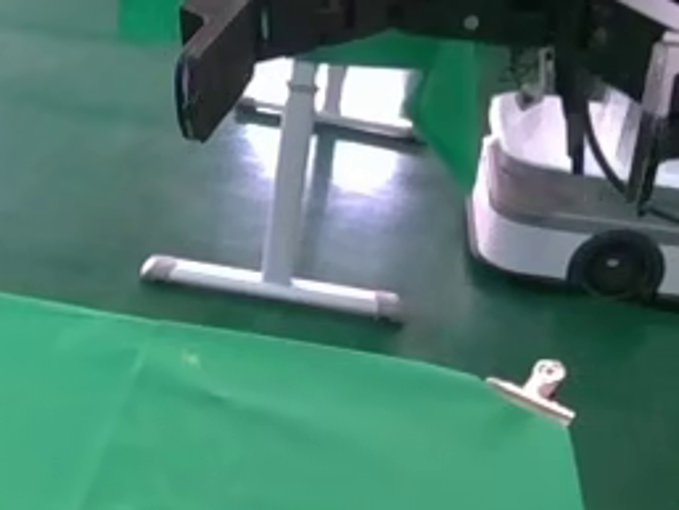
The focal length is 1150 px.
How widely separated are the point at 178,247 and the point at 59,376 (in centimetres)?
147.4

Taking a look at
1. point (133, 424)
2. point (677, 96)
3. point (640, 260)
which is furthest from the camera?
point (640, 260)

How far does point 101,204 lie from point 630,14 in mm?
2160

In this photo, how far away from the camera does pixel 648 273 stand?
231.9 cm

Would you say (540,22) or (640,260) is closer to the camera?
(540,22)

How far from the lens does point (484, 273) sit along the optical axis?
2409 millimetres

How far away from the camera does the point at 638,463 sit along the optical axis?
190.6cm

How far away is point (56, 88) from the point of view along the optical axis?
115.52 inches

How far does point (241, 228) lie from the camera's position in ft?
7.831

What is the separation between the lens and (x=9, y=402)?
800 mm

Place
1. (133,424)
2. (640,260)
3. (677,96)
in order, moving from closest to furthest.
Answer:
(677,96)
(133,424)
(640,260)

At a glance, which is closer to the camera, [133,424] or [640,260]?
[133,424]

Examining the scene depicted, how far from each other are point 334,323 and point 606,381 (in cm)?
50.8

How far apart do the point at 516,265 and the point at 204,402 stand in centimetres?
162.3

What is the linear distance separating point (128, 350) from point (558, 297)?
1.613m

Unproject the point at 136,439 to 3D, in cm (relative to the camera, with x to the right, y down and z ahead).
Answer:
(-14.1, 12.8, 77.9)

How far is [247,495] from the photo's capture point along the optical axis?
2.441 feet

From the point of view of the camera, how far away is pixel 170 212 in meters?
2.418

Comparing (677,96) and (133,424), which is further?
(133,424)

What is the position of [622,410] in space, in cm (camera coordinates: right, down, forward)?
(49.1, 27.5, 203.1)

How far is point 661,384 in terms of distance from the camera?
2122 mm

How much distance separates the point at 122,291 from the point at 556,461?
143.9 centimetres

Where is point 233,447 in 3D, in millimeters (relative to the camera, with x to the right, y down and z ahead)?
(-74, 133, 783)
